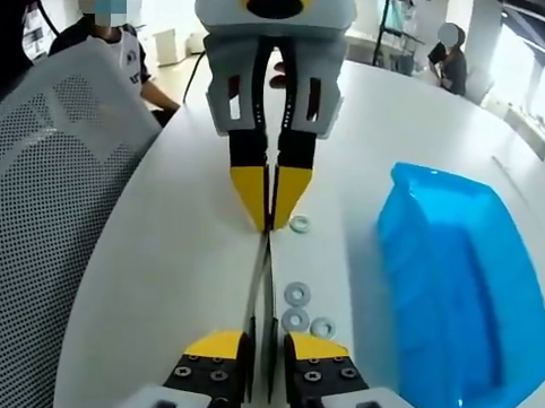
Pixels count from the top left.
How far into the scene is the spot at x=415, y=340, counting from the camera, in cm? Digits only.
10

How far into the scene is the spot at x=267, y=86, counting from the camera, in cm? Digits only.
38

How far into the scene is the spot at x=452, y=148, counting from the camera, in cm? Digits only.
29

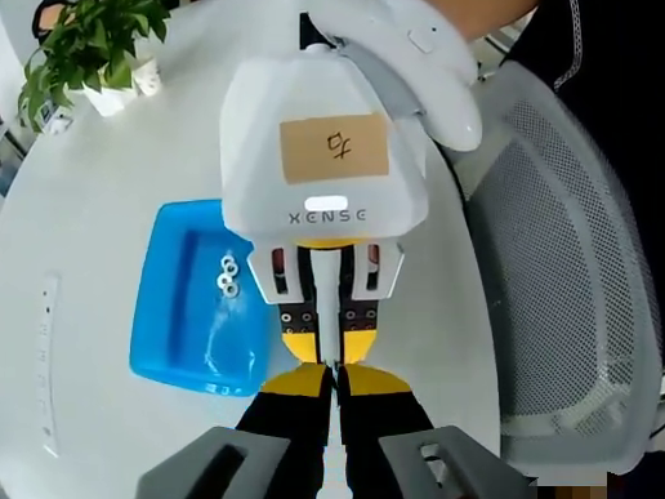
How far into the scene is the spot at x=446, y=225, counting from the camera, in cm? Digits only.
28

How far into the scene is the spot at x=318, y=342, counting from the camera, in cm? Digits only.
17

How far into the scene is the spot at x=518, y=169, counting from the camera, in cm? Digits only.
26

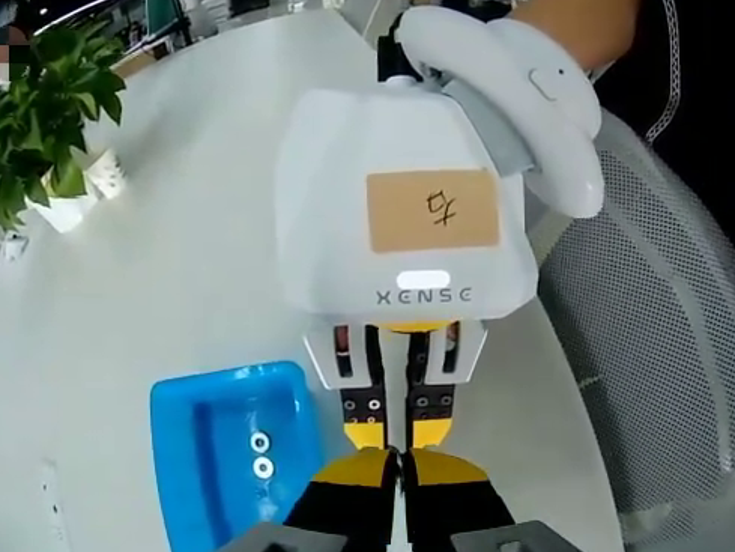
How far into the scene is the spot at x=393, y=418, counting from the camera, in cm? Digits only.
22

How far into the scene is the spot at x=218, y=83, counting from the camera, in cm? Digits only.
59

How far into the scene is the spot at x=650, y=303, counting from the camera, in cm? Digits only.
19

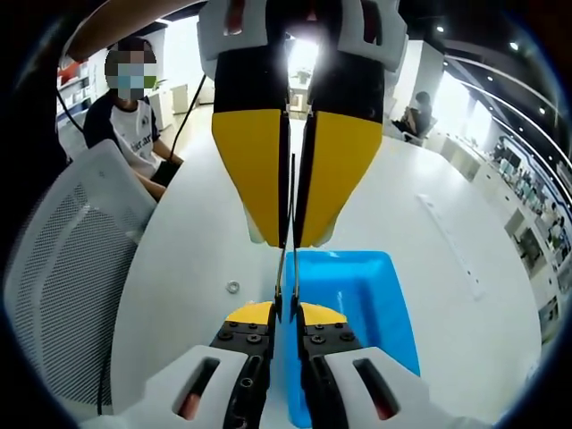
How far into the scene is the spot at x=186, y=87, counting from the camera, in cm? Digits only.
265

How far into the scene is the spot at x=159, y=123, counting from the camera, in cm? Digits only.
230

How far into the scene is the spot at x=434, y=233, counting from the camera, in cm? Digits only.
31

